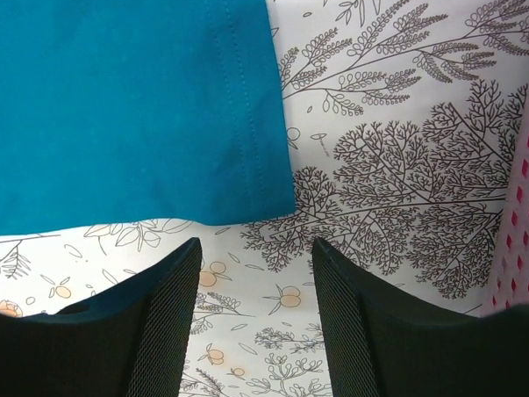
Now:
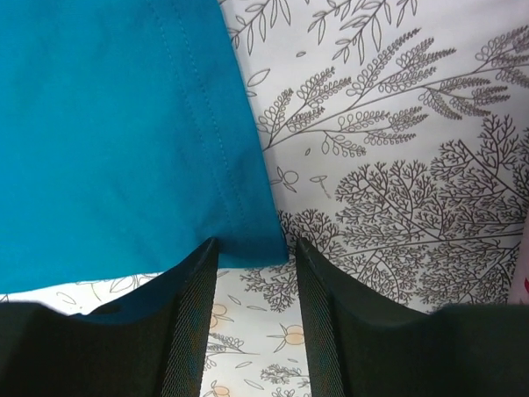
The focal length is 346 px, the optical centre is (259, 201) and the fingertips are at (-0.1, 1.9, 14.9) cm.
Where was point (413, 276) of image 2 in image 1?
[404, 238]
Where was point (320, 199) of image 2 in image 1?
[319, 157]
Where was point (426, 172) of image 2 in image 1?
[419, 133]
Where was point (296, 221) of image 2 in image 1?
[296, 178]
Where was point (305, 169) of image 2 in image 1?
[307, 127]
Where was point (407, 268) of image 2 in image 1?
[399, 230]
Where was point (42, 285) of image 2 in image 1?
[59, 226]
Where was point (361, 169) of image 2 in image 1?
[358, 128]
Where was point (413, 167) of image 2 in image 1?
[406, 128]
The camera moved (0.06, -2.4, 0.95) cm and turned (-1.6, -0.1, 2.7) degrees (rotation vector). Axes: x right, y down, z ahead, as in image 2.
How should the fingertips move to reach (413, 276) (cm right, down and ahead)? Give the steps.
In image 1: (404, 238)
Lens distortion: small
Without the rotation = (404, 238) rotated by (1.6, 0.1, -2.7) degrees = (406, 221)
Disparity in y = 221 - 276 = -55 px
Pixels from centre = 221 - 201 = 20 px
Depth = (focal length · move down - pixels from centre · move ahead) / disparity = (346 · (-2.4) - 20 · 0.95) / (-55) = (-830.4 - 19) / (-55) = -849.4 / (-55) = 15.4 cm
Right of the camera = (x - centre x) · depth / focal length = (413 - 259) · 15.4 / 346 = 6.9 cm
Down from the camera = (y - centre y) · depth / focal length = (276 - 201) · 15.4 / 346 = 3.3 cm
From the fingertips = (right, down, depth) - fingertips = (6.9, 3.3, 15.4) - (-0.1, 1.9, 14.9) = (7.0, 1.4, 0.5) cm
Between the fingers? no
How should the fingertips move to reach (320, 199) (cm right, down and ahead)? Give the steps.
In image 1: (319, 157)
Lens distortion: small
Without the rotation = (319, 157) rotated by (1.6, 0.1, -2.7) degrees = (317, 144)
Disparity in y = 144 - 199 = -55 px
Pixels from centre = 144 - 201 = -57 px
Depth = (focal length · move down - pixels from centre · move ahead) / disparity = (346 · (-2.4) - (-57) · 0.95) / (-55) = (-830.4 - (-54.15)) / (-55) = -776.25 / (-55) = 14.1 cm
Right of the camera = (x - centre x) · depth / focal length = (320 - 259) · 14.1 / 346 = 2.5 cm
Down from the camera = (y - centre y) · depth / focal length = (199 - 201) · 14.1 / 346 = -0.1 cm
From the fingertips = (right, down, depth) - fingertips = (2.5, -0.1, 14.1) - (-0.1, 1.9, 14.9) = (2.6, -2.0, -0.8) cm
Between the fingers? no
